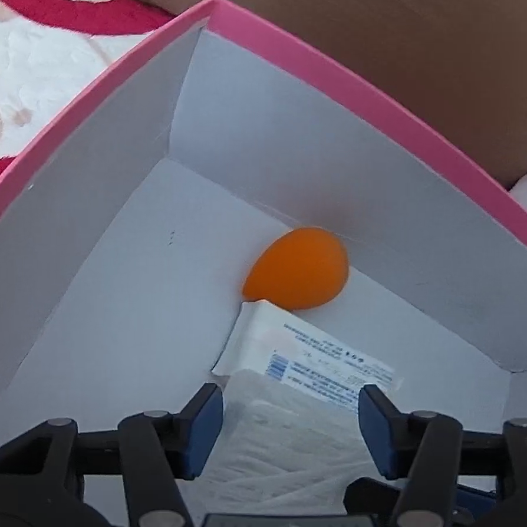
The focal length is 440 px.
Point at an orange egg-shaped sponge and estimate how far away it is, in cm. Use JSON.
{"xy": [299, 276], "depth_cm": 20.4}
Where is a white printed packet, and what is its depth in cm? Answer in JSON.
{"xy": [313, 359], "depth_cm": 20.0}
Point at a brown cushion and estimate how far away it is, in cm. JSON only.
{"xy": [402, 23], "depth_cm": 22.4}
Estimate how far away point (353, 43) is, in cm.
24.4
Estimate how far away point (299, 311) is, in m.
0.229
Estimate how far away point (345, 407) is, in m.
0.199
